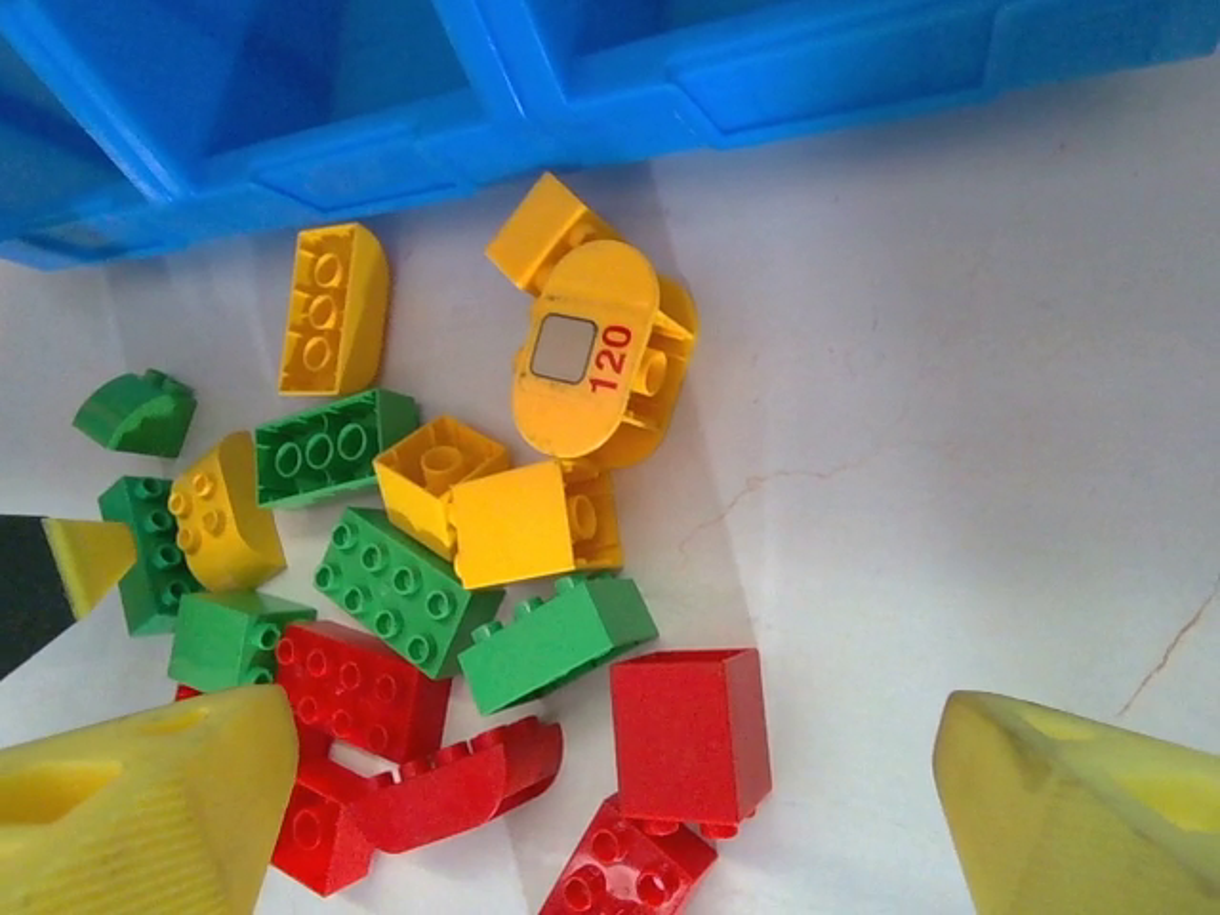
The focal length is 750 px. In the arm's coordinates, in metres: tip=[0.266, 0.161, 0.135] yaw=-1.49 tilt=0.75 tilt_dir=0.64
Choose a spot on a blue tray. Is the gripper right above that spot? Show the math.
Blue tray: pixel (801, 77)
Going straight down, the gripper lands at: (817, 643)
Gap right in the image ≈ 0.010 m (measured in the arm's xy plane; from this camera angle, the point appears left of the landing spot)
Gap up in the image ≈ 0.138 m
Image right, in the arm's axes = (cos(yaw), sin(yaw)) = (cos(-1.49), sin(-1.49)) = (0.081, -0.997)
Image up, in the arm's axes = (-sin(yaw), cos(yaw)) = (0.997, 0.081)
Move = gap right * image right + gap up * image up = 0.010 * (0.081, -0.997) + 0.138 * (0.997, 0.081) = (0.138, 0.001) m
New position = tip + move = (0.266, 0.161) + (0.138, 0.001) = (0.404, 0.162) m
Distance to move = sqrt(0.138^2 + 0.001^2) = 0.138 m
Lined up (within 0.02 m)? 0.138 >= 0.02, so no
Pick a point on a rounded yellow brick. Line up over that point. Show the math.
Rounded yellow brick: pixel (586, 353)
Going straight down, the gripper lands at: (817, 643)
Gap right in the image ≈ -0.055 m
Gap up in the image ≈ 0.080 m
Image right, in the arm's axes = (cos(yaw), sin(yaw)) = (cos(-1.49), sin(-1.49)) = (0.081, -0.997)
Image up, in the arm's axes = (-sin(yaw), cos(yaw)) = (0.997, 0.081)
Move = gap right * image right + gap up * image up = -0.055 * (0.081, -0.997) + 0.080 * (0.997, 0.081) = (0.075, 0.061) m
New position = tip + move = (0.266, 0.161) + (0.075, 0.061) = (0.341, 0.222) m
Distance to move = sqrt(0.075^2 + 0.061^2) = 0.097 m
Already lined up (within 0.02 m)? 0.097 >= 0.02, so no
